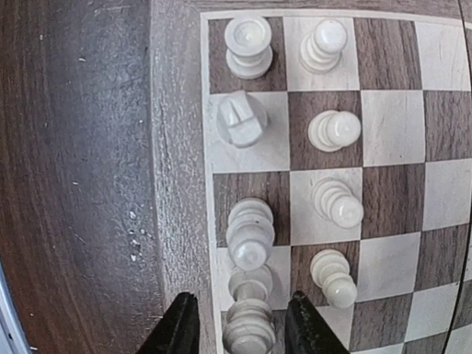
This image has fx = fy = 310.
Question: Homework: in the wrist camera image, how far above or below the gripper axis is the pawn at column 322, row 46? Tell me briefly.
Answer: A correction of 76 mm up.

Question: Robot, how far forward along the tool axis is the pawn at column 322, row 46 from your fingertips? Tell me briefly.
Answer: Close to 34 mm.

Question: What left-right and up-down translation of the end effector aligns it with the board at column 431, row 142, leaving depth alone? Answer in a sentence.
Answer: Correction is 81 mm to the right and 39 mm up.

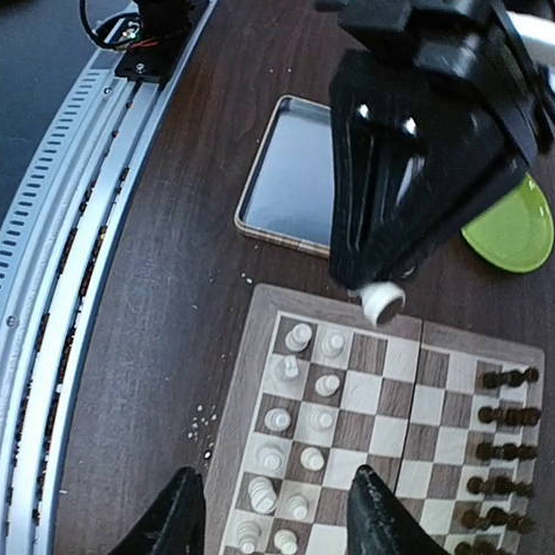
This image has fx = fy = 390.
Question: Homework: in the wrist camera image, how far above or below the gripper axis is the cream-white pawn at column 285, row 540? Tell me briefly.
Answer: A correction of 190 mm down.

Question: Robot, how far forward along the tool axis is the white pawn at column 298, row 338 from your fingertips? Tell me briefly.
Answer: Close to 172 mm.

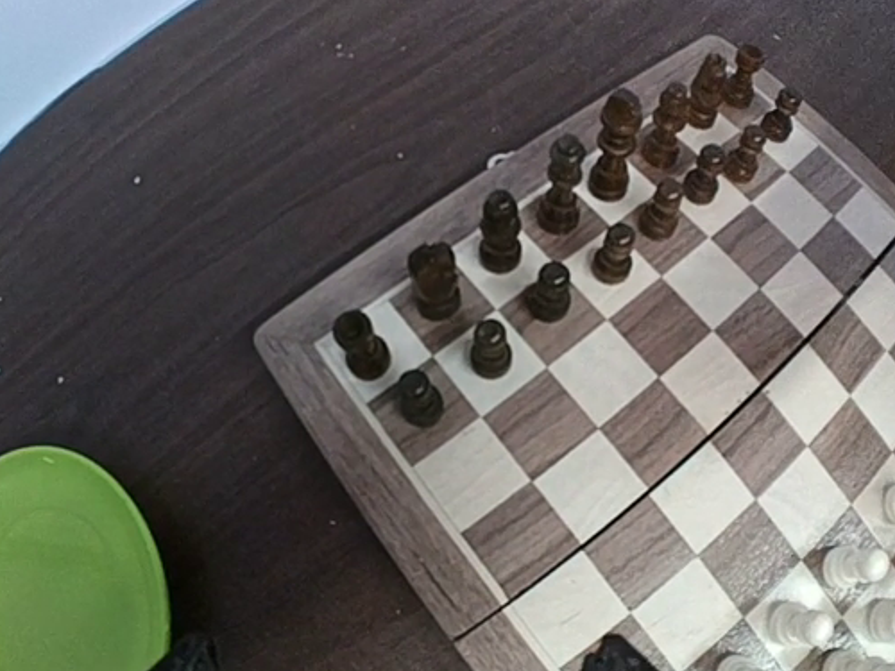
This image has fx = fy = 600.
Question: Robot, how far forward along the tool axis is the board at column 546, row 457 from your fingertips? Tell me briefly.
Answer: Close to 110 mm.

